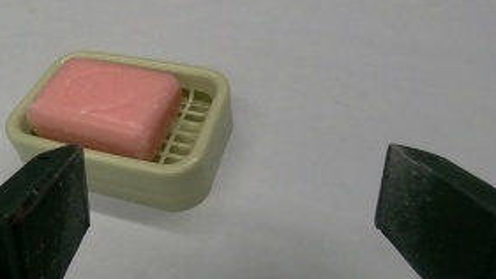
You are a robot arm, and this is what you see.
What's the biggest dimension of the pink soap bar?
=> Approximately 78 mm.
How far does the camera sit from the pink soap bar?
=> Approximately 208 mm.
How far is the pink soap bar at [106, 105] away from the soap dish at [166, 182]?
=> Approximately 54 mm.
